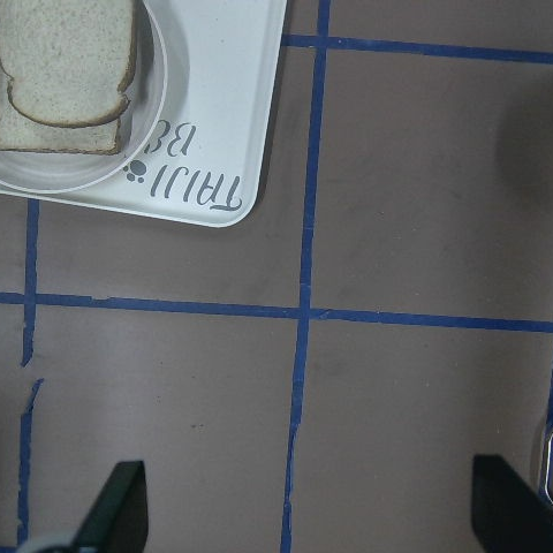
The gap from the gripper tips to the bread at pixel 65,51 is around 389 millimetres.
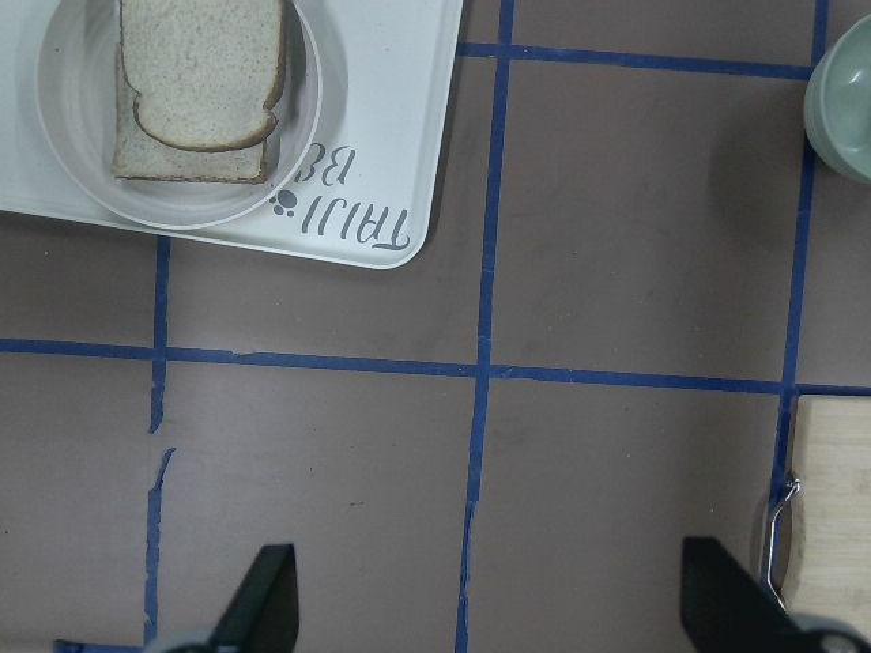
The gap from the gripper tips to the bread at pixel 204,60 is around 389 millimetres.
